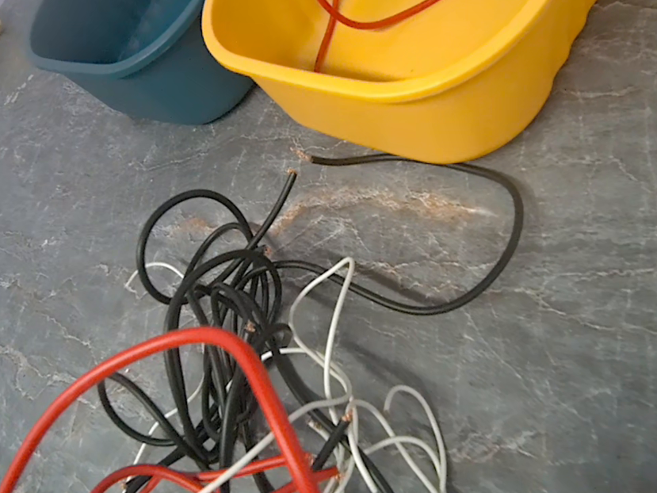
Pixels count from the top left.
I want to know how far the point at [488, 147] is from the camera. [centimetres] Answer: Around 21.4 centimeters
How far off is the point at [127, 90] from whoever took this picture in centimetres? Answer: Around 29.0 centimeters
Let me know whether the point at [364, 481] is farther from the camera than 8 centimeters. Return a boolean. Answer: True
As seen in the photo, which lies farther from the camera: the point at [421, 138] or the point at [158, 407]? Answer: The point at [158, 407]
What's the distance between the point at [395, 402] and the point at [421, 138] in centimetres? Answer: Around 9.6 centimeters
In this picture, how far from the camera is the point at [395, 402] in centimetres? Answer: Around 20.4 centimeters
